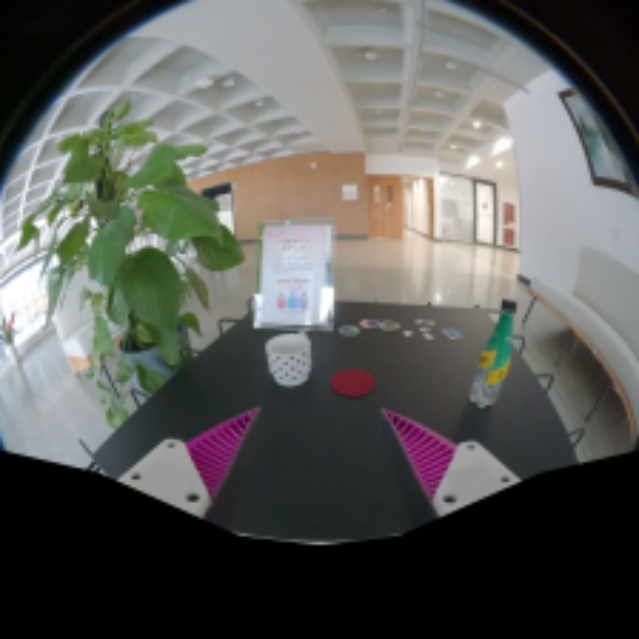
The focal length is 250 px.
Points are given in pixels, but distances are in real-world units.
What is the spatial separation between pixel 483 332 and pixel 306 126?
5345mm

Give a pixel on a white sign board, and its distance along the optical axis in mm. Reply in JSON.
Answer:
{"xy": [295, 275], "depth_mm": 724}

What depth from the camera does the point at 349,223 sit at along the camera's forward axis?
22.525ft

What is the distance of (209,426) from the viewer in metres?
0.377

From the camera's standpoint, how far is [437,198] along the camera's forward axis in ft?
19.175

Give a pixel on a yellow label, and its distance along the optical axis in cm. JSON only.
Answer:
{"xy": [497, 372], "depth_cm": 34.5}

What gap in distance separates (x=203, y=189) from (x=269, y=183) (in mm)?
2597

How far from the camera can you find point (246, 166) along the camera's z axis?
6.784 meters

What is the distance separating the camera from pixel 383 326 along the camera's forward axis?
73.5 cm

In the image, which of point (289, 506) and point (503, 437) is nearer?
point (289, 506)

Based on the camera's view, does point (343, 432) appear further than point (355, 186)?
No

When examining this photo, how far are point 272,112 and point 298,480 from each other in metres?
5.349

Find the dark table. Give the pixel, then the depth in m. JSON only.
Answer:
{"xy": [320, 452], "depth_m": 0.335}

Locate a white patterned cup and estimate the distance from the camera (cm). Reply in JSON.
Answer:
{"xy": [289, 360], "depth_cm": 46.3}

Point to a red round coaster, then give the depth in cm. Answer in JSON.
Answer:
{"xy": [352, 383], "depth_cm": 49.0}

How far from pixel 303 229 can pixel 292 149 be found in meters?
6.990

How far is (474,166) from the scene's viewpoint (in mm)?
4912

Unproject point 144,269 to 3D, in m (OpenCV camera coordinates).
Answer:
(-0.457, -0.128, 0.521)

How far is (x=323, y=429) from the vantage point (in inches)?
14.99

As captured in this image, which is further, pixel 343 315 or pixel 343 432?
pixel 343 315

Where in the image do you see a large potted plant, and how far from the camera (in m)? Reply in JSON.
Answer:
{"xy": [121, 243], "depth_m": 0.372}

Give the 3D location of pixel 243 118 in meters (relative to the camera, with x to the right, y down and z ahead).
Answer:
(-1.463, -3.868, 3.437)

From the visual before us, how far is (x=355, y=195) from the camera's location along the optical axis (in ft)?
21.407
